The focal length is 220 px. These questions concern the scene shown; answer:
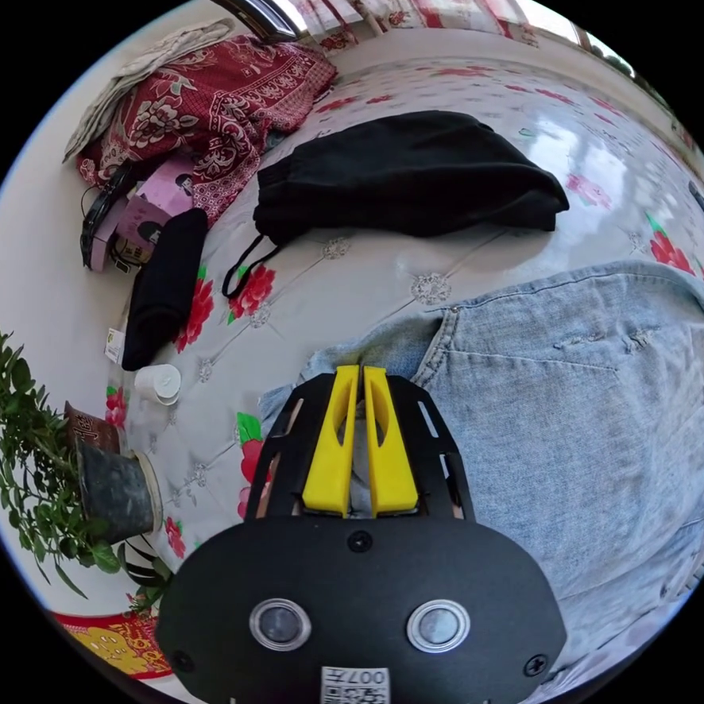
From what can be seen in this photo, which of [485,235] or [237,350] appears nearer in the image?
[485,235]

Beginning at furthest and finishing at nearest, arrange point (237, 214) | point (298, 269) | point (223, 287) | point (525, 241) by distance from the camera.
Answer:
point (237, 214) → point (223, 287) → point (298, 269) → point (525, 241)

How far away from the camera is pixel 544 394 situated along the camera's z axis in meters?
0.12

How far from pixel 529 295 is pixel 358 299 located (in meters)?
0.15

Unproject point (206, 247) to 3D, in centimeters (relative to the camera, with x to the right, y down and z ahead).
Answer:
(-28.0, -20.4, 35.6)

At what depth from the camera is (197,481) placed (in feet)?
0.71

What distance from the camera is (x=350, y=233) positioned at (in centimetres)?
22.3

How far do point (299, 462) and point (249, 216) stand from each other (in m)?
0.40

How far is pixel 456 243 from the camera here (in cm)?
17.6

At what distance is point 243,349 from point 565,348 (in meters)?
0.30

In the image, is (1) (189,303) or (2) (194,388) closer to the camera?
(2) (194,388)

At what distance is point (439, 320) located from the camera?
6.08 inches

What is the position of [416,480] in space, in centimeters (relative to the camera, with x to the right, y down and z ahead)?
(2.1, 4.1, 6.3)

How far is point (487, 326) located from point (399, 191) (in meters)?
0.14

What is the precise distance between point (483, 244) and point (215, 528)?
1.389 ft

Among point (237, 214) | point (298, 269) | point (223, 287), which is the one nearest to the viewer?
point (298, 269)

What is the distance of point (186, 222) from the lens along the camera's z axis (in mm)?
319

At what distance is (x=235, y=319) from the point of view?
251 millimetres

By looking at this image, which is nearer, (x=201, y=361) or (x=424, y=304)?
(x=424, y=304)

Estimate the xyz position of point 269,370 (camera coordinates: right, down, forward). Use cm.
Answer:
(-8.0, 1.7, 20.9)

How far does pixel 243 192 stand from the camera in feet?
1.25

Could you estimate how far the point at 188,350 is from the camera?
0.28 metres

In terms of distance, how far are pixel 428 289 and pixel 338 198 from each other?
4.85 inches
